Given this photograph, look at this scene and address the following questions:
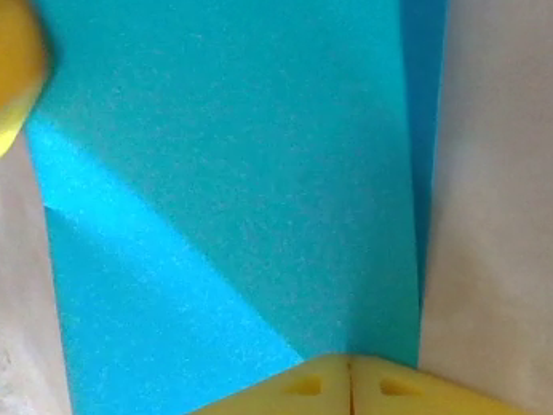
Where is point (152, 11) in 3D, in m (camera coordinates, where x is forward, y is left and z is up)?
(0.106, 0.021, 0.033)

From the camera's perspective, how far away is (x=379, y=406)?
0.07 m

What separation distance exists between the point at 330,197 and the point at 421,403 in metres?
0.03

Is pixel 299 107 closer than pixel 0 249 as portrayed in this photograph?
Yes

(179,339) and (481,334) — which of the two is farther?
(179,339)

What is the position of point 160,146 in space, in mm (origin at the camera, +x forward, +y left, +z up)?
(117, 21, 11)

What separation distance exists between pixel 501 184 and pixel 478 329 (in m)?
0.02

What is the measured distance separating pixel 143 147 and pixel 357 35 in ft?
0.20

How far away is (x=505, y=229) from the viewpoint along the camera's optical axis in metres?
0.07

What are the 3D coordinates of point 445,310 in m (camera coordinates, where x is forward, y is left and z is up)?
(0.079, -0.021, -0.013)

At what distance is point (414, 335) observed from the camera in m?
0.08

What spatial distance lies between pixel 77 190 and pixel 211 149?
58mm

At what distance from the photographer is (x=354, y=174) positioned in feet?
0.27

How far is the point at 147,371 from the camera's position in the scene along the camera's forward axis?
0.15 metres

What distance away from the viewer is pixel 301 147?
0.291 feet

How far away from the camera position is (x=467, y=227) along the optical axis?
7.3cm

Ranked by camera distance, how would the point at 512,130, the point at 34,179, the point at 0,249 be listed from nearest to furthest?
1. the point at 512,130
2. the point at 34,179
3. the point at 0,249

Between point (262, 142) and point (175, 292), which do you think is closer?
point (262, 142)

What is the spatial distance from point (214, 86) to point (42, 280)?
11.7 cm

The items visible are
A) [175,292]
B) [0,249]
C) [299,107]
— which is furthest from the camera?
[0,249]

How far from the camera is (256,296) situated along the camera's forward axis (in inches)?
4.28

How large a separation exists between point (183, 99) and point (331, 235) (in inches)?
1.44

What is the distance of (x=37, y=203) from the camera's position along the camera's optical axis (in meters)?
0.18
